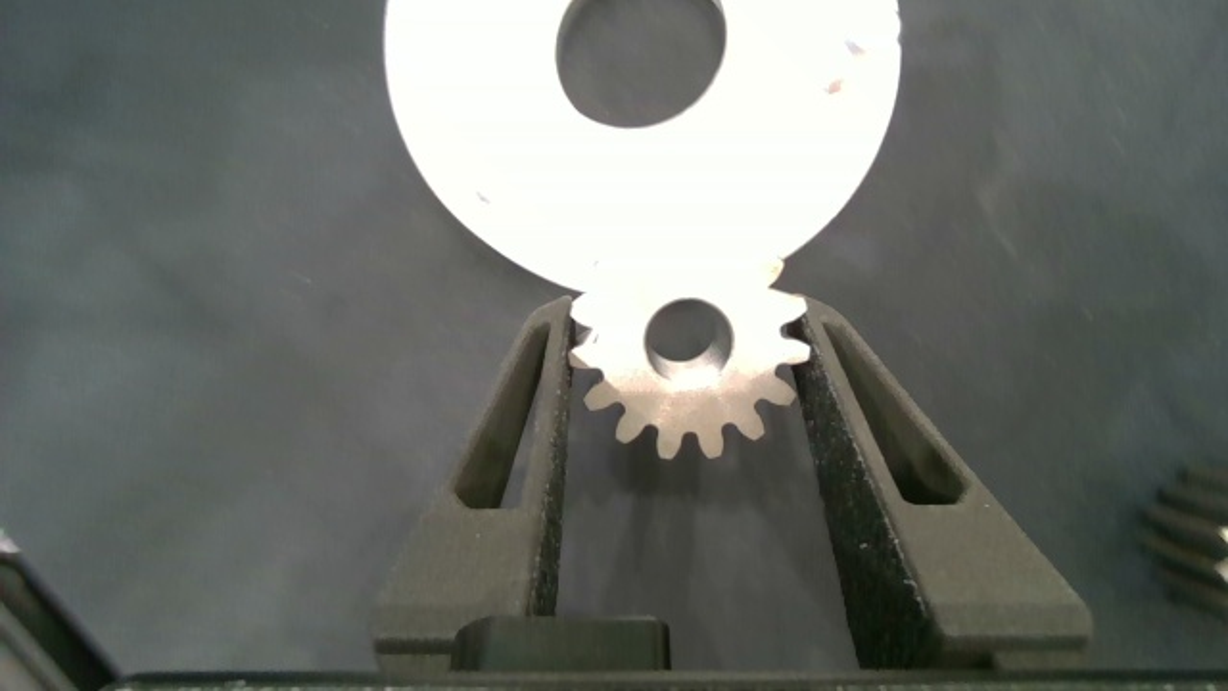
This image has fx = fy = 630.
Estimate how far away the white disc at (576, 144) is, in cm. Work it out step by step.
Physical size ~ 13.1 cm
Edges: (407, 144), (879, 144)
Size in pixels = 879 - 407 = 472 px
Distance = focal length * physical size / size in pixels = 630 * 13.1 / 472 = 17.5 cm
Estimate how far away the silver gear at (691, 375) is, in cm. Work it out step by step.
Physical size ~ 2.7 cm
Edges: (687, 277), (694, 432)
Size in pixels = sqrt((694 - 687)**2 + (432 - 277)**2) = 155 px
Distance = focal length * physical size / size in pixels = 630 * 2.7 / 155 = 11.0 cm
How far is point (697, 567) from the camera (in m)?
0.176
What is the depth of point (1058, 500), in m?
0.170
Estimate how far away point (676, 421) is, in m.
0.108
